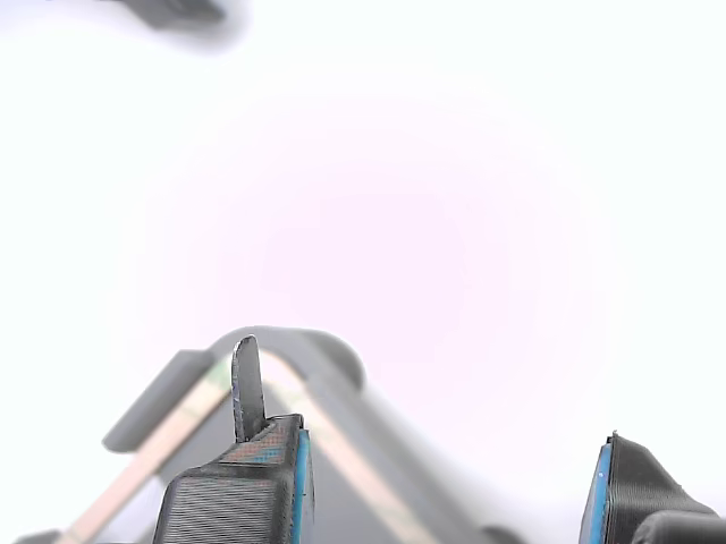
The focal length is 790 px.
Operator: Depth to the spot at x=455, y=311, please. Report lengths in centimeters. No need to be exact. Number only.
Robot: 33
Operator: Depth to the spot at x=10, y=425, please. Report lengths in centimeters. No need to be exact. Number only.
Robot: 40
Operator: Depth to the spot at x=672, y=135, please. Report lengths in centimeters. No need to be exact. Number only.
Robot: 31
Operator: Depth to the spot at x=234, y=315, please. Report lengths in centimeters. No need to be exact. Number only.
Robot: 36
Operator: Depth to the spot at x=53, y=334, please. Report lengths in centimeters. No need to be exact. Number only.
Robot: 39
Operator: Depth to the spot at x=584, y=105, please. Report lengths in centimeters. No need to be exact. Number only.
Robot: 32
